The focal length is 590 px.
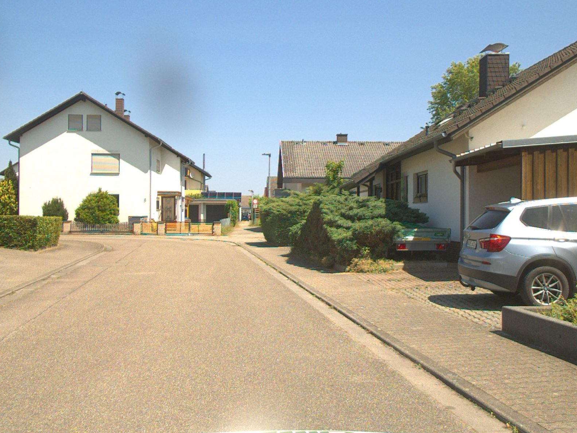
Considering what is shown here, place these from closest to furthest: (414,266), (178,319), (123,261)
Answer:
(178,319) < (414,266) < (123,261)

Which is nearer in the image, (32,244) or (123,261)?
(123,261)

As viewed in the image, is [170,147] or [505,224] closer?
[505,224]

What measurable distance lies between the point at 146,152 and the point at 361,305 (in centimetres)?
3460

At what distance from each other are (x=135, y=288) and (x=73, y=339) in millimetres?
4708

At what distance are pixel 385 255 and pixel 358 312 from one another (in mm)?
8187

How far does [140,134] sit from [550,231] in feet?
120

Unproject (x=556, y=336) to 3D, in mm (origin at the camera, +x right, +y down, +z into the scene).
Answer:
(2992, 1274, 6633)

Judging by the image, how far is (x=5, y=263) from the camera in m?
16.9

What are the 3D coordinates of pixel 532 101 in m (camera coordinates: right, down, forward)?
(6.45, -2.88, 15.66)

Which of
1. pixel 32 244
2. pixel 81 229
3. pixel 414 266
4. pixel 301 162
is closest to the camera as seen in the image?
pixel 414 266

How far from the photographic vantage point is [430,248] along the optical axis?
52.2ft

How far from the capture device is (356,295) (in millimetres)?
11101

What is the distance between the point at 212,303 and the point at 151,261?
30.7ft

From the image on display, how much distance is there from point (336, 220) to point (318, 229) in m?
1.69

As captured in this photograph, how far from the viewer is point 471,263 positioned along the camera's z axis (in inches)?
388

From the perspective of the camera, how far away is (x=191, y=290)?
11.6 metres

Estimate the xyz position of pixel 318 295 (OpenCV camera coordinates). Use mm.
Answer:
(579, 1464, 11483)

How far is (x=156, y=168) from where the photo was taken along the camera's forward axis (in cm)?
4470

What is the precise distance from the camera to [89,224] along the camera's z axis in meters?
38.8

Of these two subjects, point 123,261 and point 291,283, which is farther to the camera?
point 123,261

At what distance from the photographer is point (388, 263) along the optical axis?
15.3 m

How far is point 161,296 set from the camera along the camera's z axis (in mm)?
10920
